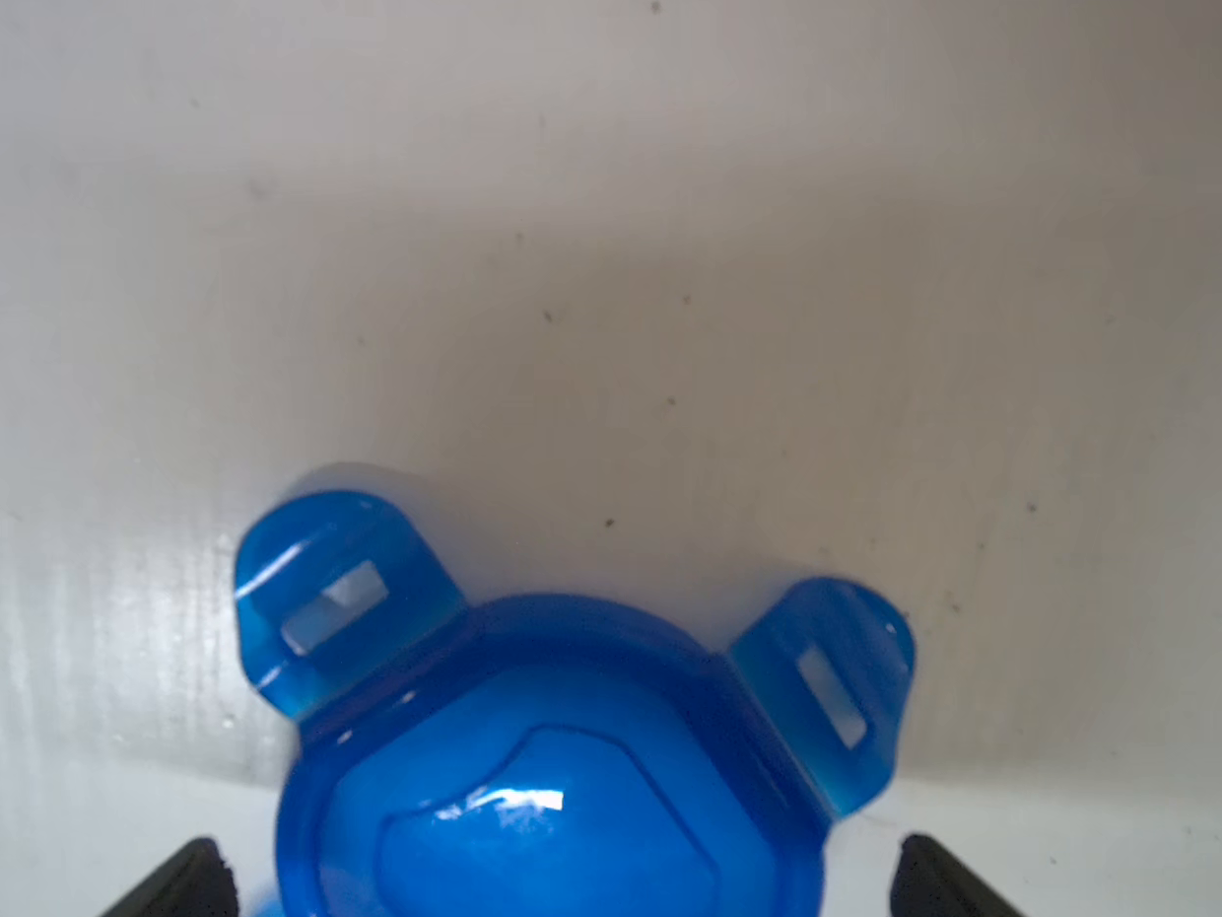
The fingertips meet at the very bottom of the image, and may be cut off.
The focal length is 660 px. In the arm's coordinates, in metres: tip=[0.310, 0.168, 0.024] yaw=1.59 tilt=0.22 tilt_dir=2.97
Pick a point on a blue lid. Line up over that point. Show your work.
Blue lid: pixel (570, 795)
Going straight down, the gripper lands at: (553, 878)
Offset right in the picture: about 0.002 m
Offset up in the picture: about 0.013 m
Picture right, in the arm's axes = (cos(yaw), sin(yaw)) = (cos(1.59), sin(1.59)) = (-0.019, 1.000)
Picture up, in the arm's axes = (-sin(yaw), cos(yaw)) = (-1.000, -0.019)
Move = offset right * picture right + offset up * picture up = 0.002 * (-0.019, 1.000) + 0.013 * (-1.000, -0.019) = (-0.013, 0.002) m
Goal = tip + move = (0.310, 0.168) + (-0.013, 0.002) = (0.297, 0.170) m
Distance to move = sqrt((-0.013)^2 + 0.002^2) = 0.013 m
Lined up already (within 0.02 m)? 0.013 < 0.02, so yes
